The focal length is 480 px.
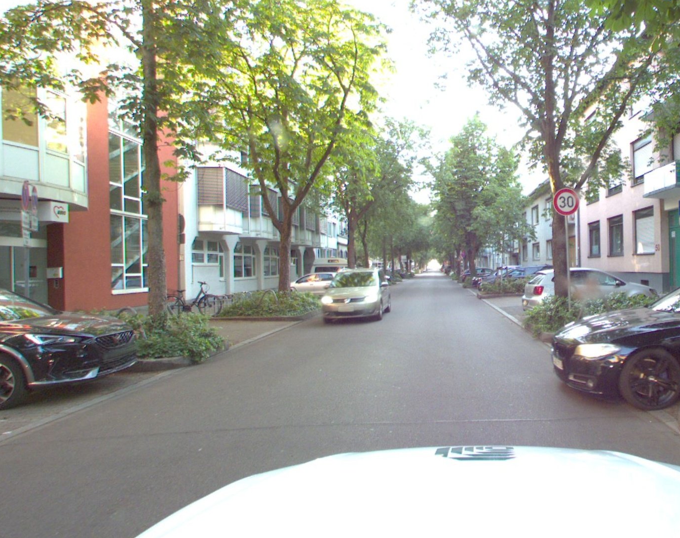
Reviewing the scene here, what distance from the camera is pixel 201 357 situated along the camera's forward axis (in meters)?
9.64

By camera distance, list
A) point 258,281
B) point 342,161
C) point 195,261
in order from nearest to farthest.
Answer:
point 342,161 < point 195,261 < point 258,281

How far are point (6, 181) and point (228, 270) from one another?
48.3 ft

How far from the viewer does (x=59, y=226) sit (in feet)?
56.6

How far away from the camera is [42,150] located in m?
14.4

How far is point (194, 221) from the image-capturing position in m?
24.5

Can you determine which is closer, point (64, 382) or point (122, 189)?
point (64, 382)

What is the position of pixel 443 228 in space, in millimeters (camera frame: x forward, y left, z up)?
(54137, -12226, 4576)

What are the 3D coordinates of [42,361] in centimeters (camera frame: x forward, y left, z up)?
(711, 343, -111)

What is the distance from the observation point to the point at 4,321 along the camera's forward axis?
7.58m

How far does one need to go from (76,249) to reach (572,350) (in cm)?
1644

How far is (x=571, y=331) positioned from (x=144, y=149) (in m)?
8.44

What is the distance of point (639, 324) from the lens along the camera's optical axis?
469 centimetres

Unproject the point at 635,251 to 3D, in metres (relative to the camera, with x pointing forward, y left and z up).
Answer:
(18.77, -13.04, 0.76)

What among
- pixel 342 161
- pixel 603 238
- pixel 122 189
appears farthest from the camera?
pixel 603 238

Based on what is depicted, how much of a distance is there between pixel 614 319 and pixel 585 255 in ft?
76.1

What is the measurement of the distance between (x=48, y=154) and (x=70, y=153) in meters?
0.73

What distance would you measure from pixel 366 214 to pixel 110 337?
28.8 metres

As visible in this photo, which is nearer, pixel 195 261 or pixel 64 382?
pixel 64 382

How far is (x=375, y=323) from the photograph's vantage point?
46.0 ft

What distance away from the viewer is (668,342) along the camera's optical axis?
4404 millimetres

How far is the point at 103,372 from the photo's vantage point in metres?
7.56

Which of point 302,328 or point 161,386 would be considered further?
point 302,328
